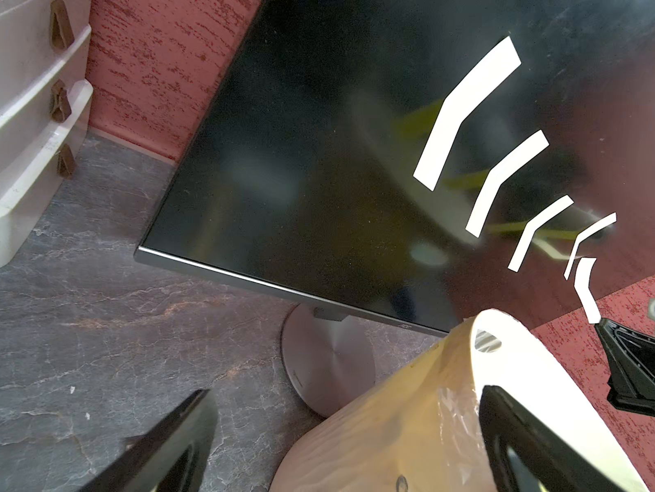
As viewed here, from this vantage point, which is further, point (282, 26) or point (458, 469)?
point (458, 469)

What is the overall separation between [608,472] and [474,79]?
1.224 feet

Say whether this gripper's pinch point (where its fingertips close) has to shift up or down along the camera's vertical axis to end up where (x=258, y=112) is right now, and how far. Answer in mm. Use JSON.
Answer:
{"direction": "up", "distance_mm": 110}

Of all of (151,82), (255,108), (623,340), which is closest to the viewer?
(255,108)

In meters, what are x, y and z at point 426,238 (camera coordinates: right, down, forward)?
(0.085, -0.006, 0.228)

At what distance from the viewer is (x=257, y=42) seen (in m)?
0.114

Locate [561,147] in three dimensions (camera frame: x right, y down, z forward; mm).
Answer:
(159, -63, 174)

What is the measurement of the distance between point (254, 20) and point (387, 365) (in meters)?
0.572

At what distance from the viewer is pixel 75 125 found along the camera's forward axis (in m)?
0.380

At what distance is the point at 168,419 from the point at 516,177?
0.758ft

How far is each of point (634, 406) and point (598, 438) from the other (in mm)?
89

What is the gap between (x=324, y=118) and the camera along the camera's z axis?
141mm

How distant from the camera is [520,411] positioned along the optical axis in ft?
0.244

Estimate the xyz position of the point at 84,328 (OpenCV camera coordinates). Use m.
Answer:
(-0.262, 0.083, 0.320)

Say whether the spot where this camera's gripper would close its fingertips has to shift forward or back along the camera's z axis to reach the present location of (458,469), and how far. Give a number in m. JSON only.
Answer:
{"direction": "forward", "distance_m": 0.044}

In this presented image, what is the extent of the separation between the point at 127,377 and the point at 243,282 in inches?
7.80

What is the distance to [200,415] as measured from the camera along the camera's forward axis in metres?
0.090

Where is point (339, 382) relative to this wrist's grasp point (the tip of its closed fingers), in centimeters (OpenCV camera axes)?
(1.4, 16.3, 36.6)

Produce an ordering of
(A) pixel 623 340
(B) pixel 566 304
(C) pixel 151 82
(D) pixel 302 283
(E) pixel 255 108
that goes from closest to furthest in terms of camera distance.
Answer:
(E) pixel 255 108 → (D) pixel 302 283 → (A) pixel 623 340 → (B) pixel 566 304 → (C) pixel 151 82

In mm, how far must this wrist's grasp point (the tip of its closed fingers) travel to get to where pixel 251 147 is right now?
121

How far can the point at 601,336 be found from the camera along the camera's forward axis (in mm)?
303

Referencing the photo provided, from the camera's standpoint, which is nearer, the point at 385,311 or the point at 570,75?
the point at 570,75

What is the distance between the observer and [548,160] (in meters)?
0.181

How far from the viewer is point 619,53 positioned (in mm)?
133

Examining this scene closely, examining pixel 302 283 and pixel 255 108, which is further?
pixel 302 283

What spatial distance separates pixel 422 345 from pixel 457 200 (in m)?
0.570

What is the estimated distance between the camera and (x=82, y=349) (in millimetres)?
309
